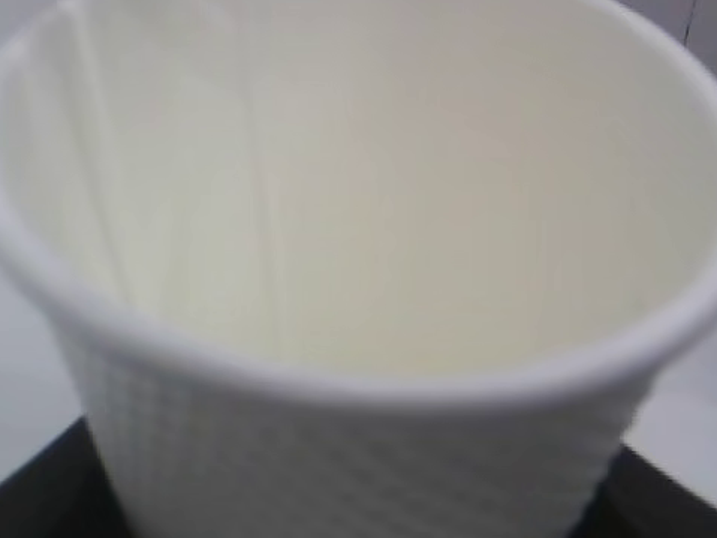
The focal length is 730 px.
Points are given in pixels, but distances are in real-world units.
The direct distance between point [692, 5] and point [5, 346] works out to 57.1 inches.
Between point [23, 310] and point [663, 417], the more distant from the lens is point [23, 310].
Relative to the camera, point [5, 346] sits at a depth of 16.0 inches.
